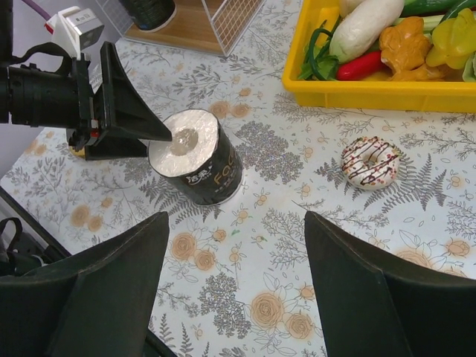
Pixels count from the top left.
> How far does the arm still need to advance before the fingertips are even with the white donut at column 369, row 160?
172 millimetres
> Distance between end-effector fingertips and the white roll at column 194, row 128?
241 millimetres
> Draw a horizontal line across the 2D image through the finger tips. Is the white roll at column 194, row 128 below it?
no
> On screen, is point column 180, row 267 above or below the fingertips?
below
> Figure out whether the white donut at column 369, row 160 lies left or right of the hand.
right
